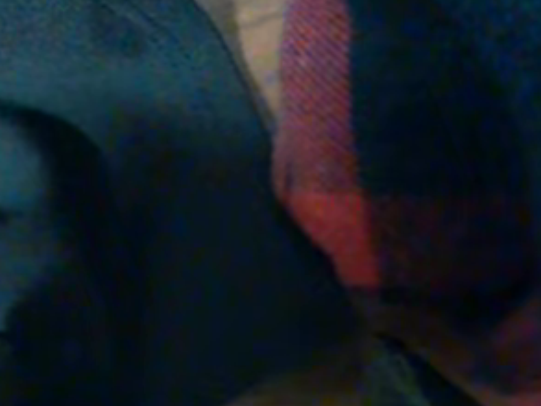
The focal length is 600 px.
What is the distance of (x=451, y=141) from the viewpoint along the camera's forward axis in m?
0.073

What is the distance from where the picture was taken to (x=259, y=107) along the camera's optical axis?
11.2cm

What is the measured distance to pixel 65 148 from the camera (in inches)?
4.24

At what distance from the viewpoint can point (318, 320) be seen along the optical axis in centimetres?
10.5

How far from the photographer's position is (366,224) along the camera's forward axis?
8.2cm

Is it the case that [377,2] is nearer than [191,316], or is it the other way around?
[377,2]

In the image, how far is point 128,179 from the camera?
0.108 meters

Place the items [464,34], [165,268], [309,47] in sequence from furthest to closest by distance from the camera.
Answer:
[165,268]
[309,47]
[464,34]

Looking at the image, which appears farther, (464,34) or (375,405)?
(375,405)

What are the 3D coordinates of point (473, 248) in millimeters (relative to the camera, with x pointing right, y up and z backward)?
(24, -5, -76)

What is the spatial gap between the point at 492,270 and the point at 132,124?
6.5 cm

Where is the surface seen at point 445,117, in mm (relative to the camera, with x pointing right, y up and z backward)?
(20, 10, -72)

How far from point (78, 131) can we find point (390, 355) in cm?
6.6

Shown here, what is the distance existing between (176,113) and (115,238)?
0.084ft

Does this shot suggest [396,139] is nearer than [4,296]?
Yes

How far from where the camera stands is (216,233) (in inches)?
4.16

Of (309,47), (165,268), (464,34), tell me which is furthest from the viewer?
(165,268)

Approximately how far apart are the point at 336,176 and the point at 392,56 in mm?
18

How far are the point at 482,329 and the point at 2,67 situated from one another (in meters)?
0.093

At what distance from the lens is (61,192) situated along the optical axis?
106mm

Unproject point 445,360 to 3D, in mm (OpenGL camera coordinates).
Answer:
(28, -25, -103)

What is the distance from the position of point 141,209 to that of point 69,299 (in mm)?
20

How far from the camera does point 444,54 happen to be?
0.226ft
